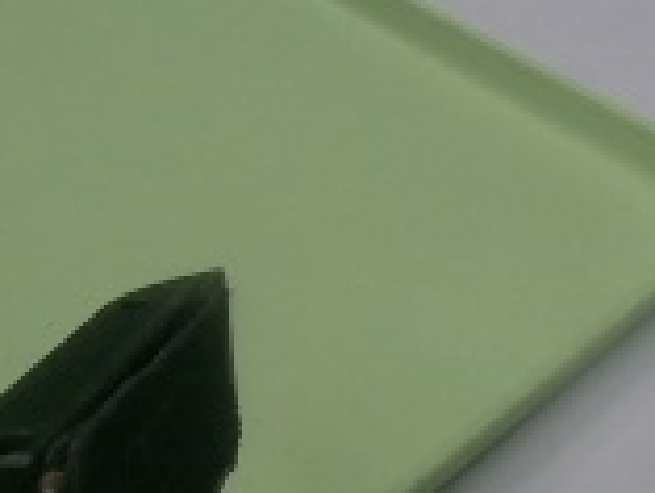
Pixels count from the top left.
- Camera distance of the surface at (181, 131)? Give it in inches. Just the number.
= 10.7
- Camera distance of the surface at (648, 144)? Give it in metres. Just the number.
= 0.231
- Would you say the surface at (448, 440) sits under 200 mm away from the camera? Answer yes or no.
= Yes.
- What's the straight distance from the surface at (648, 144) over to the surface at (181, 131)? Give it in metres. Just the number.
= 0.132
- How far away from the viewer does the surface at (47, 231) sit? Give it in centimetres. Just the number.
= 24.7
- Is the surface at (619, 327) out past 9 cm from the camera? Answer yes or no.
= Yes.
